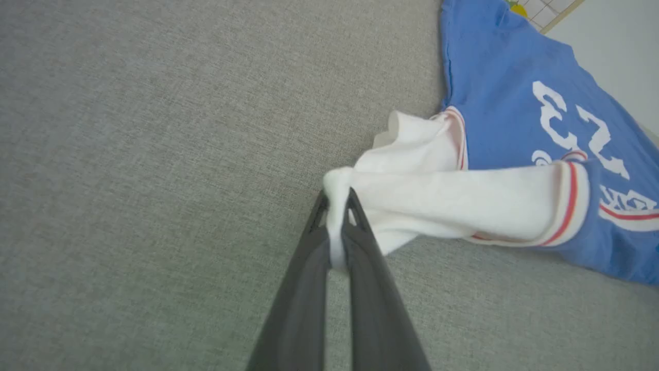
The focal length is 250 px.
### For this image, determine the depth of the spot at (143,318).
10.6 centimeters or so.

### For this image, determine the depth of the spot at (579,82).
30.0 centimeters or so.

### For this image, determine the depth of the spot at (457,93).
20.1 centimeters or so.

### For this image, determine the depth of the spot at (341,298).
12.9 centimeters or so.

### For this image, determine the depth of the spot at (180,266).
11.5 centimeters or so.

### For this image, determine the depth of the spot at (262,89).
15.4 centimeters or so.

